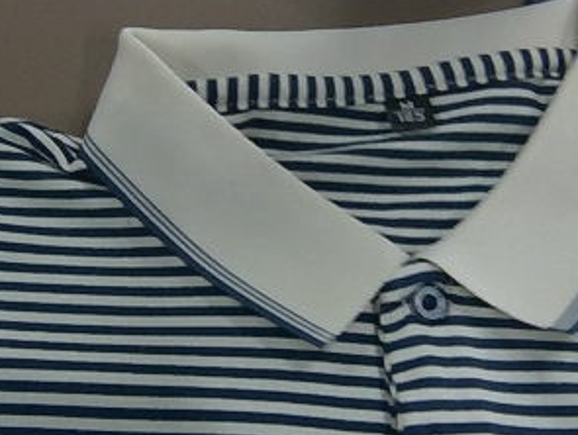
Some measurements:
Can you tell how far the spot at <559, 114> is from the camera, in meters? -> Depth: 0.297m.
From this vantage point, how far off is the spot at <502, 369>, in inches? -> I'd estimate 10.5in.
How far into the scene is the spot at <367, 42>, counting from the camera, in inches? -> 12.1in or so.
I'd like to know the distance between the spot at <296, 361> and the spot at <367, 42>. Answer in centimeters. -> Looks like 11.4cm.
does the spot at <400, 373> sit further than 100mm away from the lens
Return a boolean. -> true
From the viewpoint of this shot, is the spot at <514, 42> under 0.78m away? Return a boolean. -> true
